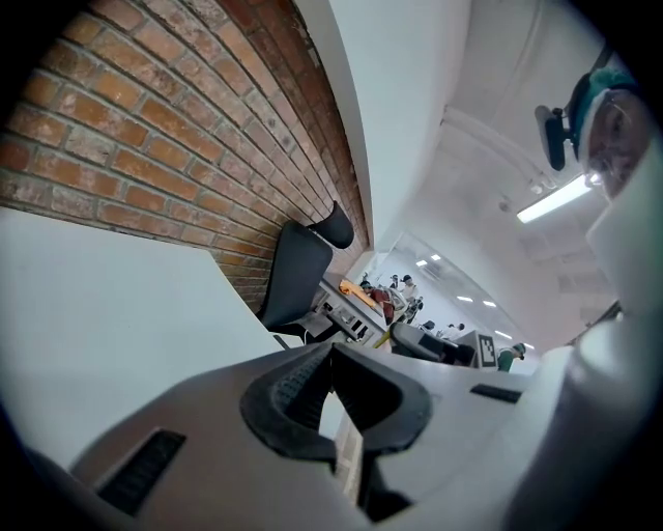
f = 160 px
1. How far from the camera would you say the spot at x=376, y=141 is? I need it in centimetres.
60.1 centimetres
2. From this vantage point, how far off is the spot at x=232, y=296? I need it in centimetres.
38.3 centimetres
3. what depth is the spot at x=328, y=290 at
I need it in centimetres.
135.7 centimetres
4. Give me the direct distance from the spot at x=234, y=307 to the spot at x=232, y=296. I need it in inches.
1.7 inches
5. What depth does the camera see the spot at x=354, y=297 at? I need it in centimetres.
157.7 centimetres
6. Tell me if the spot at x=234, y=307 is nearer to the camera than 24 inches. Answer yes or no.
yes
